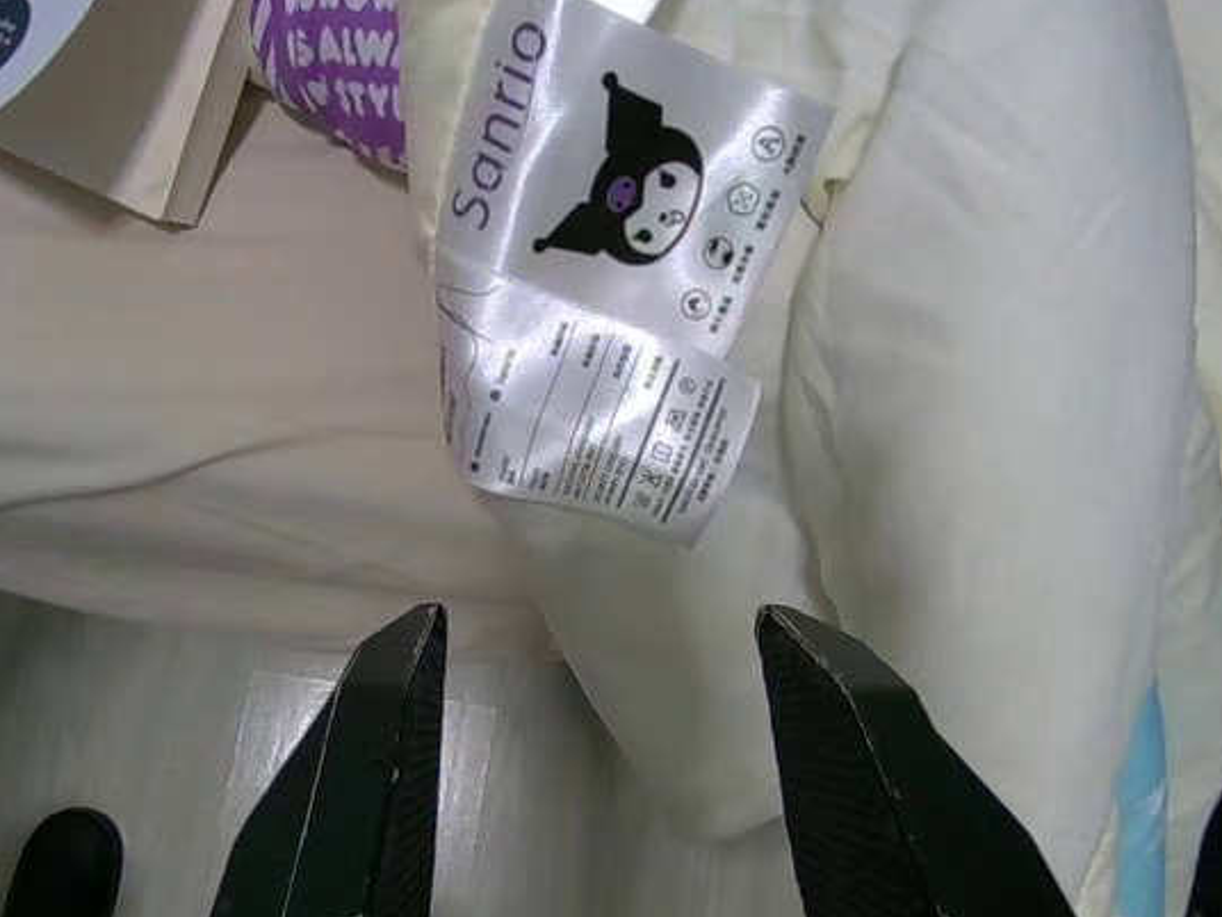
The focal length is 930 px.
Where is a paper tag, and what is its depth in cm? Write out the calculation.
Location: (630, 174)
Edges: (465, 105), (784, 230)
Apparent size = √((784 - 465)² + (230 - 105)²) = 343 px
Physical size ≈ 7.9 cm
Depth = focal length × physical size / apparent size = 930 × 7.9 / 343 = 21.4 cm
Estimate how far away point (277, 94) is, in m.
0.321
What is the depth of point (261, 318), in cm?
32.3
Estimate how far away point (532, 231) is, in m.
0.218
